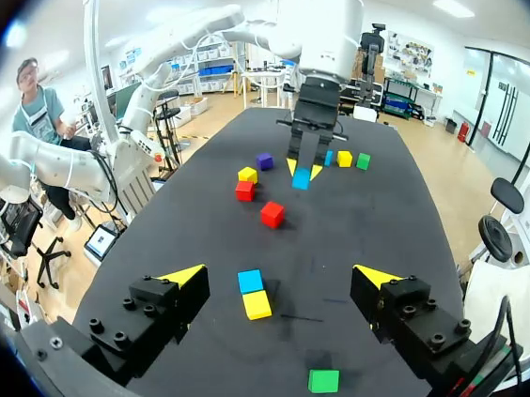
Applying a synthetic depth-of-field filter focused right near the lens, which would lose more detail, the yellow cube at (257, 304) or the red cube at (273, 212)?
The red cube
Which is safer from a crop that removes the top part of the photo, the red cube at (273, 212) or the yellow cube at (257, 304)?
The yellow cube
